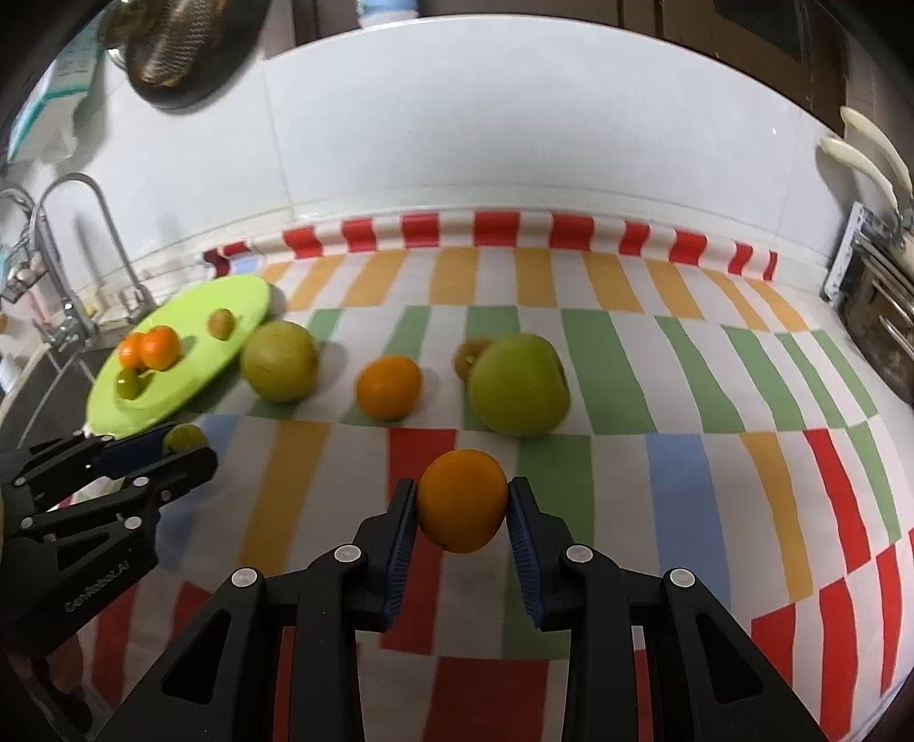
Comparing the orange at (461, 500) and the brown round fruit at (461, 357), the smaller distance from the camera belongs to the orange.
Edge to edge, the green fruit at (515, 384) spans five centimetres.
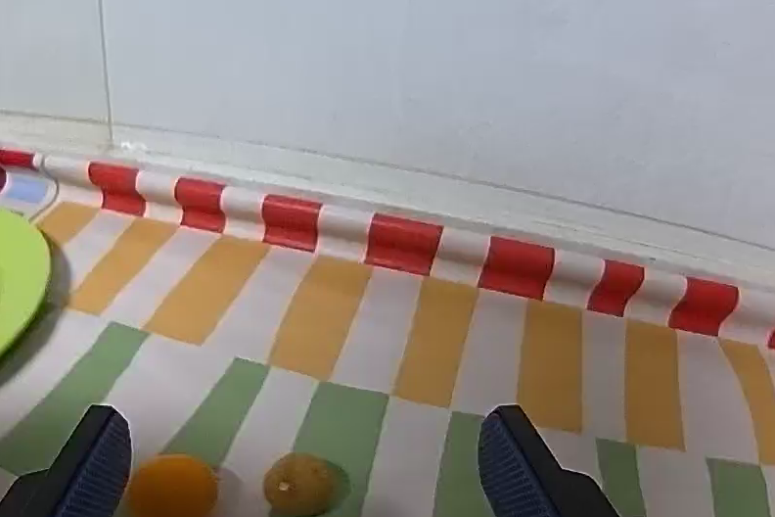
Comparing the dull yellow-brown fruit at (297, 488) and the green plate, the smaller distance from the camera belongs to the dull yellow-brown fruit.
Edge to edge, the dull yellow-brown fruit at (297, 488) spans three centimetres.
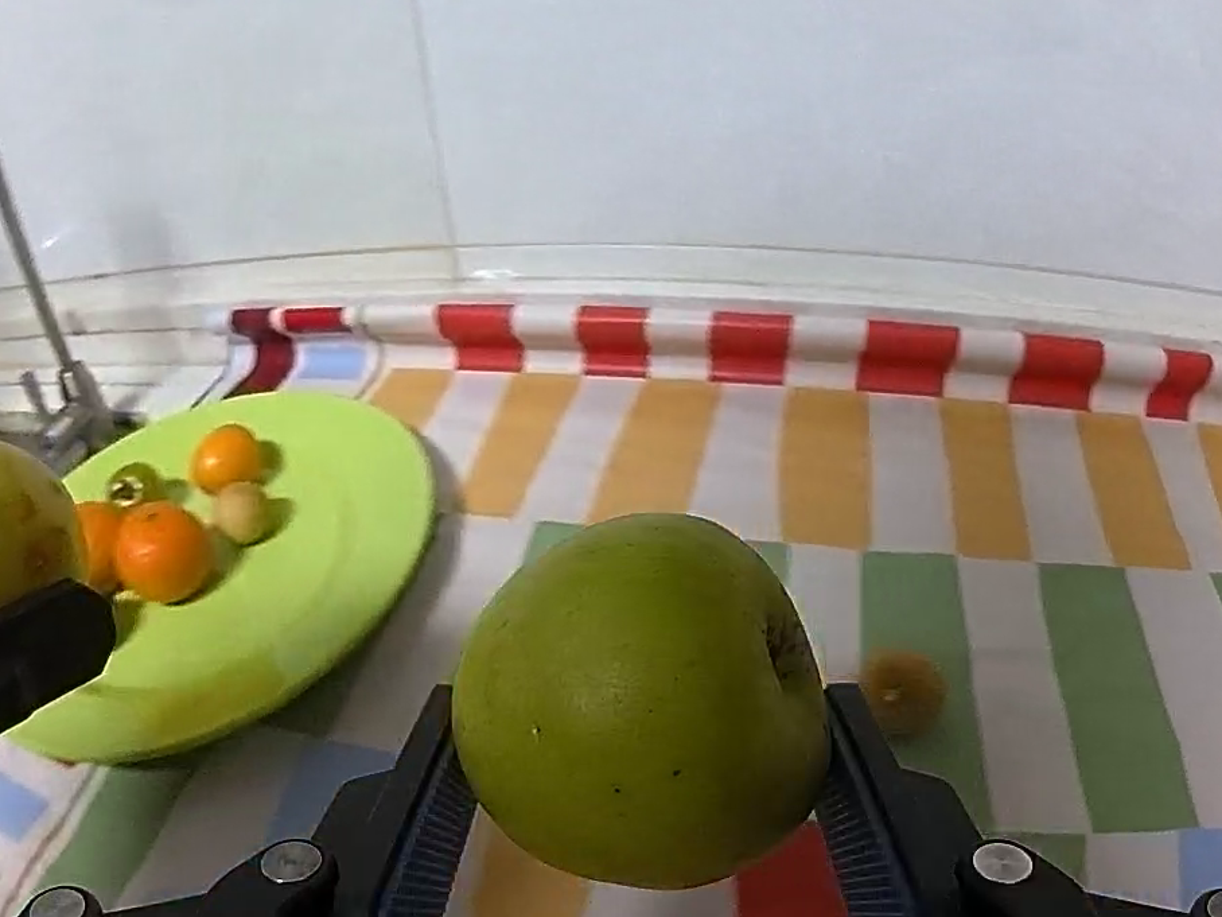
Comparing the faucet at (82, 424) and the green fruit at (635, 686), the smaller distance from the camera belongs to the green fruit.
